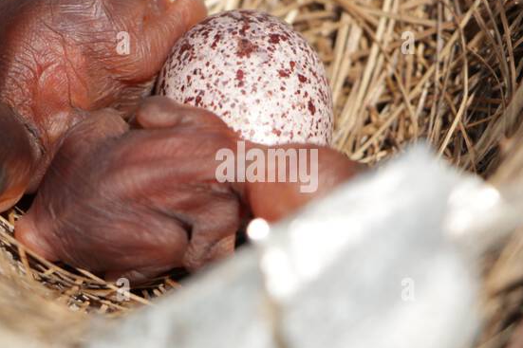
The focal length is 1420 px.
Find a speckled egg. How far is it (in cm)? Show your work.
Pixel: (252, 78)
Edges: (175, 45), (331, 114)
Apparent size = sqrt((331 - 175)**2 + (114 - 45)**2) = 171 px
Physical size ~ 1.9 cm
Depth = focal length * physical size / apparent size = 1420 * 1.9 / 171 = 15.8 cm
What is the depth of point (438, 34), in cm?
16.0
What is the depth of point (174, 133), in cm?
14.9
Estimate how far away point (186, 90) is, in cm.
15.7
